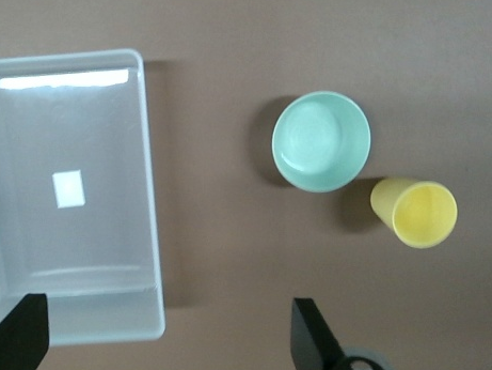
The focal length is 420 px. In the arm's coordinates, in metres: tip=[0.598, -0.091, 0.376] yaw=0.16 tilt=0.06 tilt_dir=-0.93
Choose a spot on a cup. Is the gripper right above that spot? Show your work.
Cup: pixel (417, 207)
Where the gripper would land: (181, 172)
Offset right in the picture ≈ 0.283 m
Offset up in the picture ≈ -0.040 m
Picture right, in the arm's axes = (cos(yaw), sin(yaw)) = (cos(0.16), sin(0.16)) = (0.987, 0.159)
Picture up, in the arm's axes = (-sin(yaw), cos(yaw)) = (-0.159, 0.987)
Move = offset right · picture right + offset up · picture up = 0.283 · (0.987, 0.159) + (-0.040) · (-0.159, 0.987) = (0.286, 0.006) m
New position = tip + move = (0.598, -0.091) + (0.286, 0.006) = (0.884, -0.085) m
Length of the move = √(0.286² + 0.006²) = 0.286 m
Lined up (within 0.02 m)? 0.286 ≥ 0.02, so no
